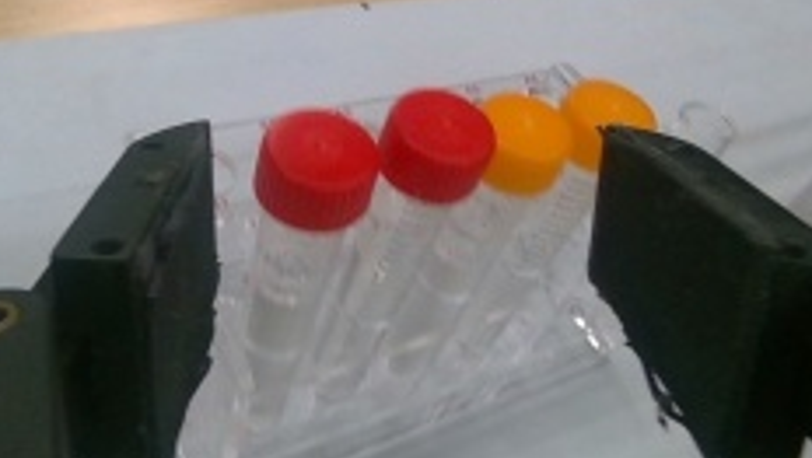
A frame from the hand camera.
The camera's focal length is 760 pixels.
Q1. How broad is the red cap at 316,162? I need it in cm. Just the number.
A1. 2.0

